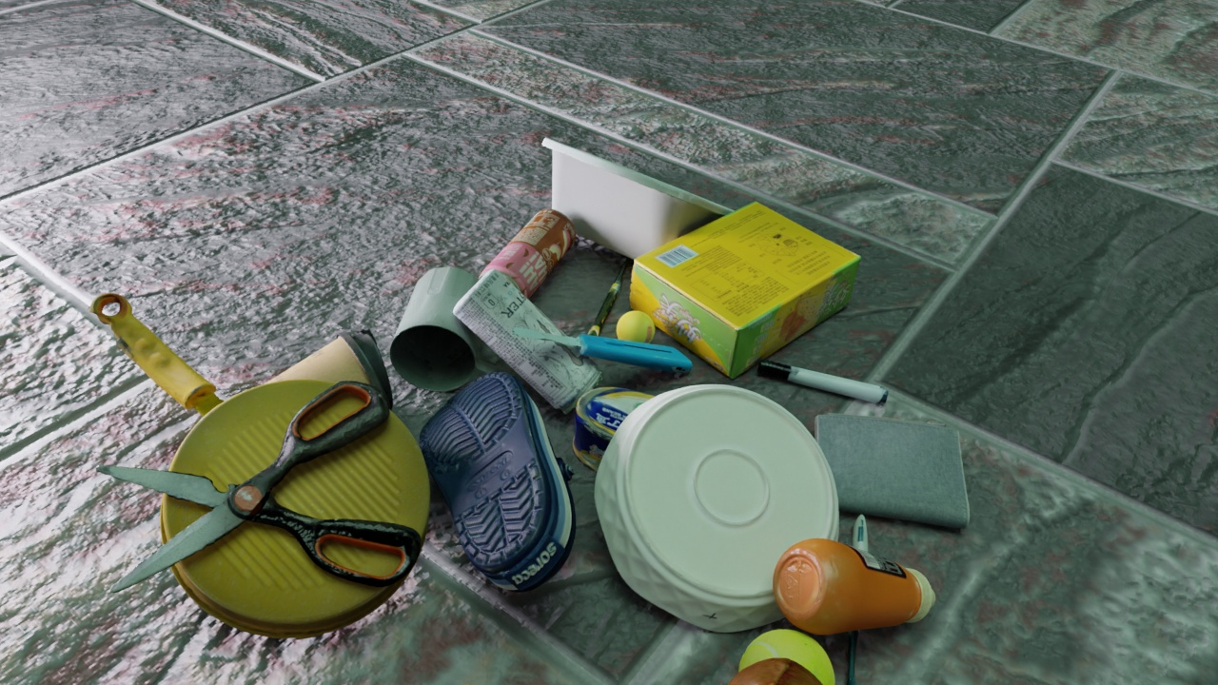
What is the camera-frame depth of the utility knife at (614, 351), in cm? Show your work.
Edge pixels: (517, 335), (692, 362)
Real span across the line of sight ~ 16.8 cm
Span in pixels = sqrt((692 - 517)**2 + (362 - 335)**2) = 177 px
Focal length ~ 870 px
Depth = focal length * real span / span in pixels = 870 * 16.8 / 177 = 82.6 cm
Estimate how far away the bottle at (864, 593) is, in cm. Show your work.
Edge pixels: (777, 562), (924, 616)
Real span across the line of sight ~ 11.6 cm
Span in pixels = sqrt((924 - 777)**2 + (616 - 562)**2) = 157 px
Depth = focal length * real span / span in pixels = 870 * 11.6 / 157 = 64.3 cm
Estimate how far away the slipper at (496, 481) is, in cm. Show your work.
Edge pixels: (457, 391), (550, 577)
Real span across the line of sight ~ 16.8 cm
Span in pixels = sqrt((550 - 457)**2 + (577 - 391)**2) = 208 px
Depth = focal length * real span / span in pixels = 870 * 16.8 / 208 = 70.3 cm
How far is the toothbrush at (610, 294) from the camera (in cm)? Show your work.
Edge pixels: (631, 259), (592, 335)
Real span across the line of sight ~ 9.6 cm
Span in pixels = sqrt((631 - 592)**2 + (335 - 259)**2) = 85 px
Depth = focal length * real span / span in pixels = 870 * 9.6 / 85 = 98.3 cm
